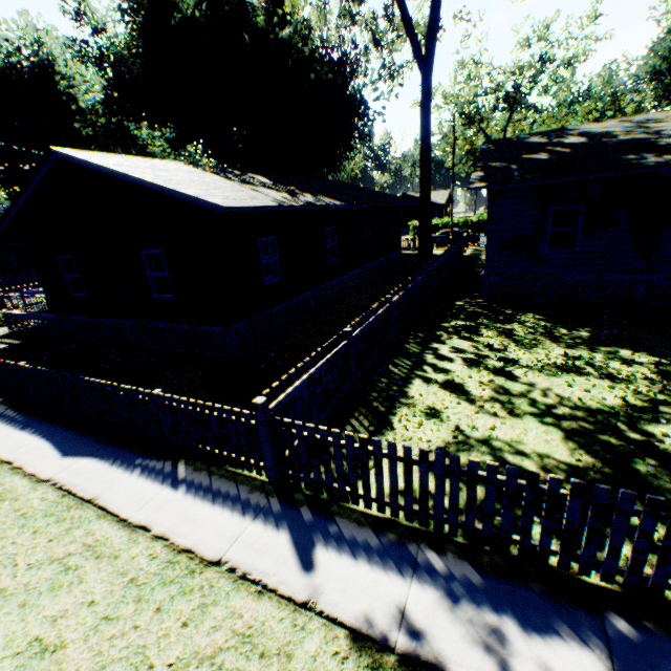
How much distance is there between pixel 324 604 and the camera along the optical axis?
3.60 m

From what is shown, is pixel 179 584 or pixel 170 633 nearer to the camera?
pixel 170 633

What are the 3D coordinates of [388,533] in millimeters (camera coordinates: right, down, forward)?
(683, 2550, 4328)

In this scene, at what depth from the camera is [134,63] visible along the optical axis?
2508 centimetres

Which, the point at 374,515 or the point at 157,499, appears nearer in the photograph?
the point at 374,515

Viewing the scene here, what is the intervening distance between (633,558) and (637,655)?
0.78 metres

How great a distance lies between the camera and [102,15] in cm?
2770

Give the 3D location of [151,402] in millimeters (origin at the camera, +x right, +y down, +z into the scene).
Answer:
(-3426, 1239, 6246)

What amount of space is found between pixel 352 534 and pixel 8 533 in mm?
5009

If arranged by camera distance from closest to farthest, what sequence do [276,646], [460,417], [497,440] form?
1. [276,646]
2. [497,440]
3. [460,417]

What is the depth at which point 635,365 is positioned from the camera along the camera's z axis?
309 inches

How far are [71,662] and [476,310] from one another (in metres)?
13.5

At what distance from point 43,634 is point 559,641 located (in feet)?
17.1

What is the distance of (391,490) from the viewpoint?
4.43 metres

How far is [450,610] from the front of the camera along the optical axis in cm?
344

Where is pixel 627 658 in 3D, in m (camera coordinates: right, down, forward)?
(2.58, 2.85, 2.96)

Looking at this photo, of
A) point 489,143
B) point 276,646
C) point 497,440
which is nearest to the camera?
point 276,646

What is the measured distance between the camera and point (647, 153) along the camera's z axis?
1054 cm

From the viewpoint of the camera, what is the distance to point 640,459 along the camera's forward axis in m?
5.24

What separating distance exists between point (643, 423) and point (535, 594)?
14.6ft

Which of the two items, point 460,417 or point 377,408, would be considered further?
point 377,408

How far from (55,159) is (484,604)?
14.9m

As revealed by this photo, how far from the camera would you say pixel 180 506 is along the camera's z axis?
5.06m
